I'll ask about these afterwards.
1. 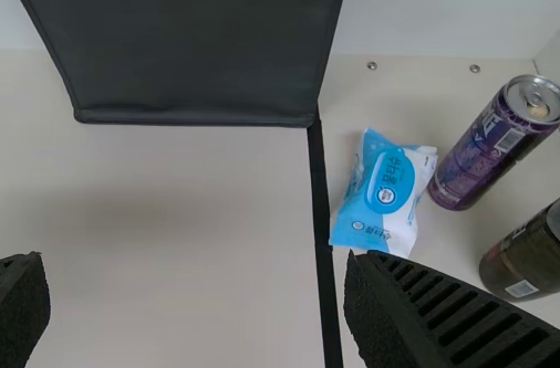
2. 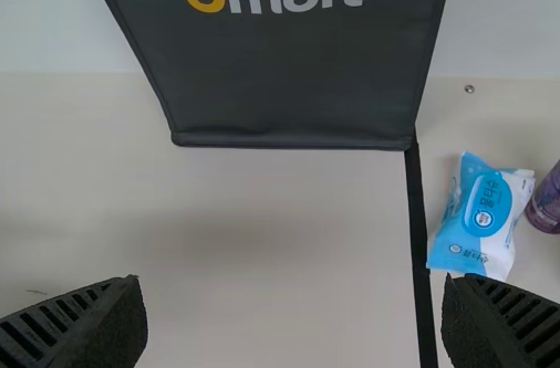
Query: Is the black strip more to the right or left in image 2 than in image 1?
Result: right
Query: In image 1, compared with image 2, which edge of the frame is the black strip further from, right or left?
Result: right
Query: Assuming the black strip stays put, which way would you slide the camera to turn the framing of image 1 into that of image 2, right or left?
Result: left
